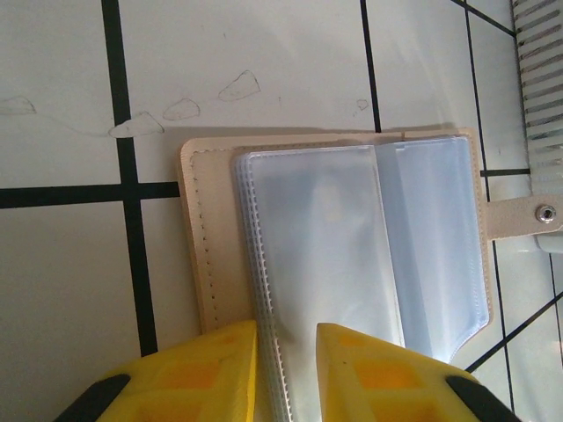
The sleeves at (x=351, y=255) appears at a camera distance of 12.1cm.
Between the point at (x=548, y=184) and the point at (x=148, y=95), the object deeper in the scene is the point at (x=548, y=184).
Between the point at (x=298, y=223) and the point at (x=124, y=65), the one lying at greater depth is the point at (x=298, y=223).
